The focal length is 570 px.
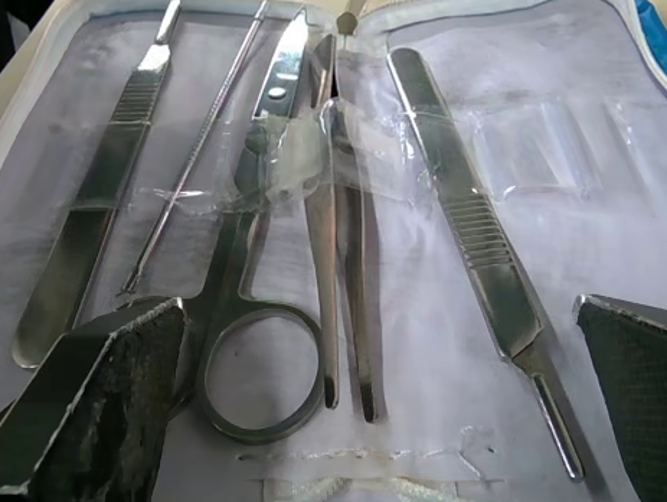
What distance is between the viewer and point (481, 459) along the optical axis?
8.2cm

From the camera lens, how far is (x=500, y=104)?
0.135 meters

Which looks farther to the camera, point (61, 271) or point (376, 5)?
point (376, 5)

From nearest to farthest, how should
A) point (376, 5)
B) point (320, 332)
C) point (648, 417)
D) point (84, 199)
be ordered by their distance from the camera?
point (648, 417), point (320, 332), point (84, 199), point (376, 5)

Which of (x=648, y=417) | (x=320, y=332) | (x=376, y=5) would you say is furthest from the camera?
(x=376, y=5)

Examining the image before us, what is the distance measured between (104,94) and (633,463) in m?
0.144

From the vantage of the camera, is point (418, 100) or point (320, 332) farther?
point (418, 100)

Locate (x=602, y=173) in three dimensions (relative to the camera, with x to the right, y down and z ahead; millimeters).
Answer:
(56, -16, 117)

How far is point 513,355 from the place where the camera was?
9.3cm

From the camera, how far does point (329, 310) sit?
0.328 ft

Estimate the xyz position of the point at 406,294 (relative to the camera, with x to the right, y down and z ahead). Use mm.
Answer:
(13, 8, 101)

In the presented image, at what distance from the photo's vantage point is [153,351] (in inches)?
3.32

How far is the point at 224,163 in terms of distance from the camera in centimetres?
12.7

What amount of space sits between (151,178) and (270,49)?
5.7cm

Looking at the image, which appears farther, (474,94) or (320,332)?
(474,94)

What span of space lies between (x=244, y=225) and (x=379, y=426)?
0.163 ft

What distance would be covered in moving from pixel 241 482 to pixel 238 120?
0.285 ft

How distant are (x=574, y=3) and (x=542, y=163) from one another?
2.74 inches

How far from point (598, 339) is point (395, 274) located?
3.6 cm

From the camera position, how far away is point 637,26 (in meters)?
0.150

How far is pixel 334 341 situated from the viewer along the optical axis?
0.096 meters

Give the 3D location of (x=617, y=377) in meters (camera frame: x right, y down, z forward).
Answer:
(0.043, 0.019, 0.085)

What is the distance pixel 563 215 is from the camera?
0.111 m
